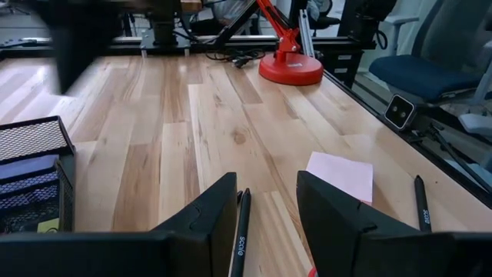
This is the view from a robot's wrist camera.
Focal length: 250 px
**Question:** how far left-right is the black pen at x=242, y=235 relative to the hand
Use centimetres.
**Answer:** 1.5 left

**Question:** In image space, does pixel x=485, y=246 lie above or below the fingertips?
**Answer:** below

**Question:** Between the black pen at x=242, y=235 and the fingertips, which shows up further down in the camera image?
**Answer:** the black pen at x=242, y=235

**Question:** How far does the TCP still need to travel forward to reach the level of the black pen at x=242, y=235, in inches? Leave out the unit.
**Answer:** 3.8

